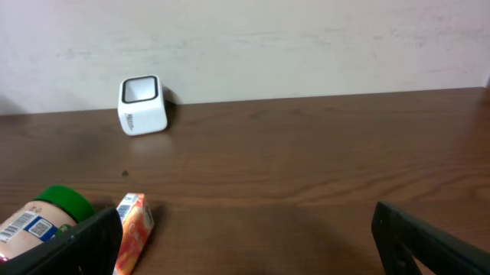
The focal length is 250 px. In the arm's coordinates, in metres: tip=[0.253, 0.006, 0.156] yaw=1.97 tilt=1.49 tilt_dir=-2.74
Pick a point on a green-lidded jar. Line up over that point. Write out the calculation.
Green-lidded jar: pixel (60, 208)
Going straight down, the gripper lands: below the picture
Error right in the picture ≈ -0.200 m
Error up in the picture ≈ 0.119 m
Picture right, in the arm's axes = (cos(yaw), sin(yaw)) = (cos(1.97), sin(1.97)) = (-0.389, 0.921)
Picture up, in the arm's axes = (-sin(yaw), cos(yaw)) = (-0.921, -0.389)
Move = error right × picture right + error up × picture up = -0.200 × (-0.389, 0.921) + 0.119 × (-0.921, -0.389) = (-0.032, -0.230) m
Goal = tip + move = (0.253, 0.006) + (-0.032, -0.230) = (0.221, -0.224) m
Length of the move = √((-0.032)² + (-0.230)²) = 0.232 m
Lined up before the move (within 0.02 m)? 0.232 ≥ 0.02, so no
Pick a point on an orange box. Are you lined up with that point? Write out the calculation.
Orange box: pixel (133, 209)
Going straight down, the gripper lands: below the picture
Error right in the picture ≈ -0.123 m
Error up in the picture ≈ 0.120 m
Picture right, in the arm's axes = (cos(yaw), sin(yaw)) = (cos(1.97), sin(1.97)) = (-0.389, 0.921)
Picture up, in the arm's axes = (-sin(yaw), cos(yaw)) = (-0.921, -0.389)
Move = error right × picture right + error up × picture up = -0.123 × (-0.389, 0.921) + 0.120 × (-0.921, -0.389) = (-0.063, -0.160) m
Goal = tip + move = (0.253, 0.006) + (-0.063, -0.160) = (0.190, -0.154) m
Length of the move = √((-0.063)² + (-0.160)²) = 0.172 m
Lined up (within 0.02 m)? 0.172 ≥ 0.02, so no
